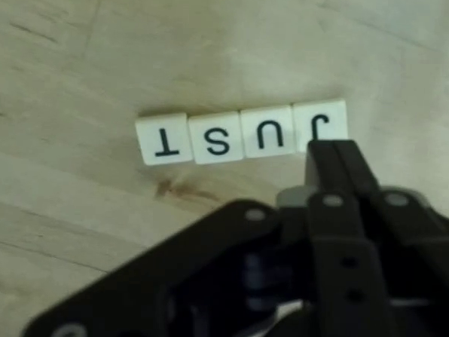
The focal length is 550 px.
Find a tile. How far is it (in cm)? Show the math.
Pixel: (163, 139)
Endpoints: (139, 142), (189, 136)
Apparent size = √((189 − 139)² + (142 − 136)²) = 50 px
True size ≈ 1.8 cm
Depth = focal length × true size ÷ apparent size = 550 × 1.8 ÷ 50 = 19.8 cm
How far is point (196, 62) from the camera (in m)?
0.190
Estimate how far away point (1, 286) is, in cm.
23.8
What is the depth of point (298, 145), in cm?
20.2
